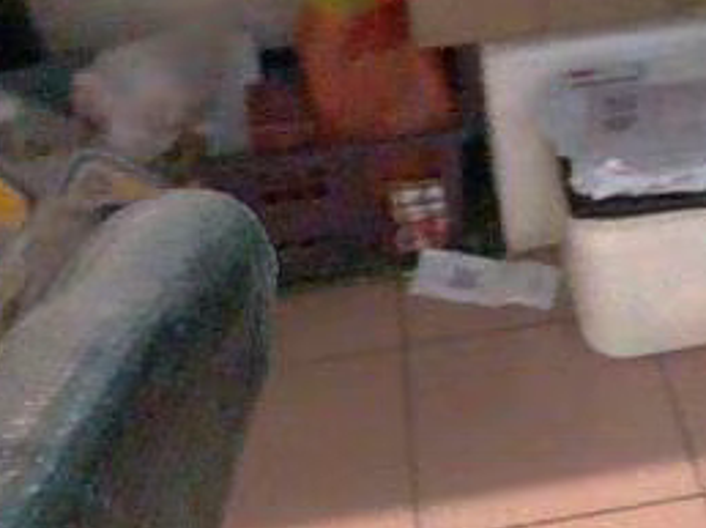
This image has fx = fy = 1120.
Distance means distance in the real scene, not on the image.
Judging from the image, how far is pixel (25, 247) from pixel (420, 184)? Around 17.1 in
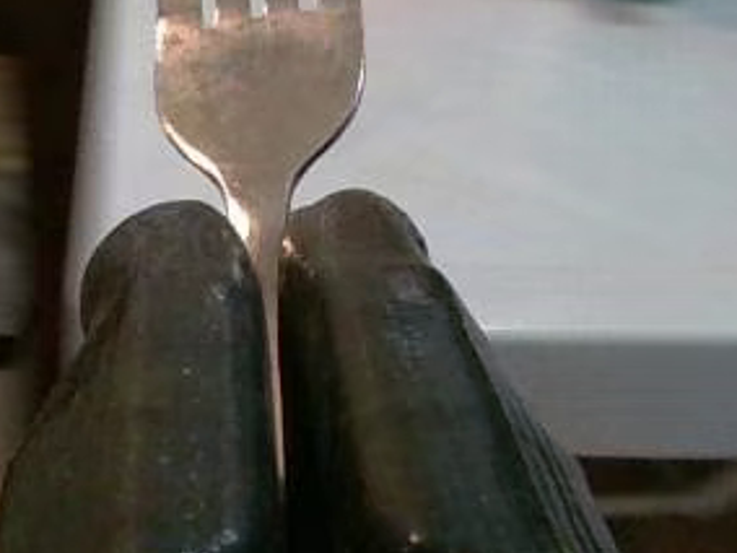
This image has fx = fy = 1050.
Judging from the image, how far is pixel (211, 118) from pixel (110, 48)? Around 13.3 in
